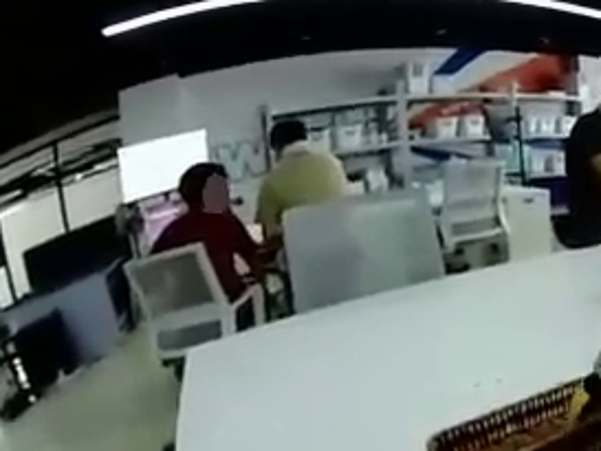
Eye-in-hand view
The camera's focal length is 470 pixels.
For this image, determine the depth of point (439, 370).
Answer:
70.8 cm
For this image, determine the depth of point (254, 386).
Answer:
82.8 cm
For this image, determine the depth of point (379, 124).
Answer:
553.3 cm
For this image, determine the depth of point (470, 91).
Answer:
551.8 cm
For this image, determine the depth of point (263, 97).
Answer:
552.6 cm
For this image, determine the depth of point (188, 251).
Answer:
208.6 cm
